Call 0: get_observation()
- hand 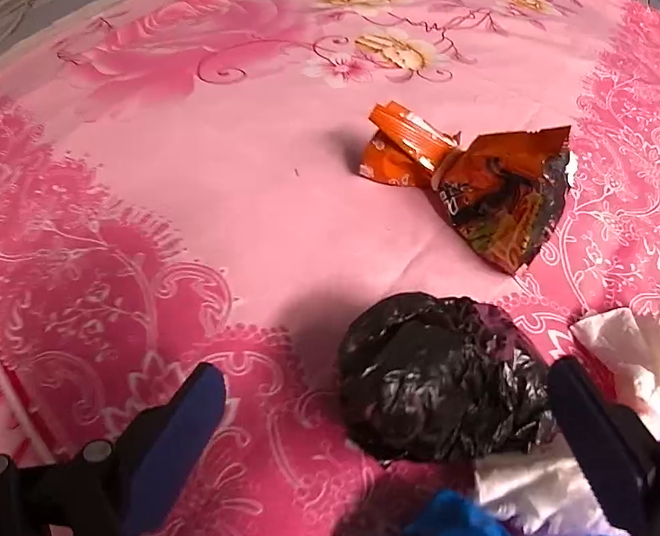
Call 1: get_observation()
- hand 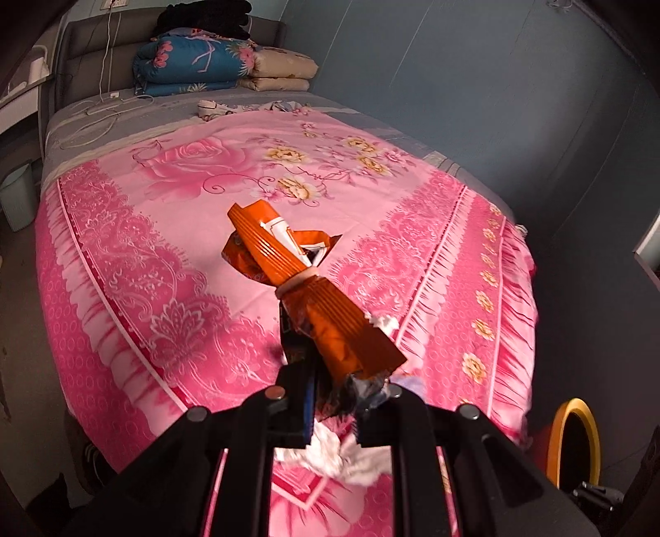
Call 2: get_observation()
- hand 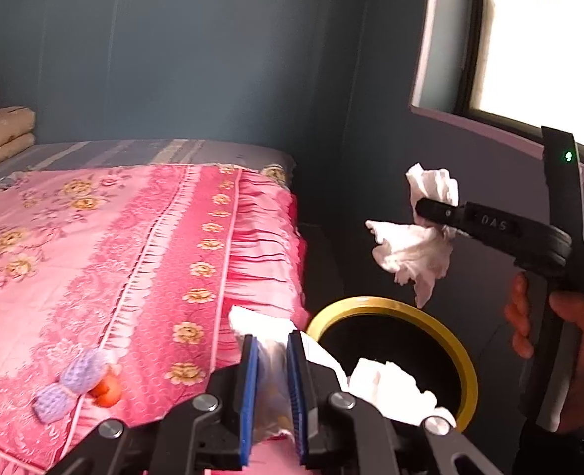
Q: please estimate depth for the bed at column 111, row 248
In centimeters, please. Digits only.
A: 61.6
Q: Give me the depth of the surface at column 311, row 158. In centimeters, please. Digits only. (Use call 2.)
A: 182.8
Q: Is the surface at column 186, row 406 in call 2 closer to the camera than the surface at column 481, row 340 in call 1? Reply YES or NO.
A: YES.
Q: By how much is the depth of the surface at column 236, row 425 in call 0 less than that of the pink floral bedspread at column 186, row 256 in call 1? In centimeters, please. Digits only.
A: 14.2
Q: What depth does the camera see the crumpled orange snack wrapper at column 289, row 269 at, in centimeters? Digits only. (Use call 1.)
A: 12.0
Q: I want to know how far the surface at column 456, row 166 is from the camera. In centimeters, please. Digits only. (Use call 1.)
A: 131.8
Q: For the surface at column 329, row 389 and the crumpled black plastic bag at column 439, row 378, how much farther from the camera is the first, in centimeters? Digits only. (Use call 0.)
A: 4.8
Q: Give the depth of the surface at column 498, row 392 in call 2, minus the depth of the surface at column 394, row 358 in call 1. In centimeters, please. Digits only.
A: 32.6
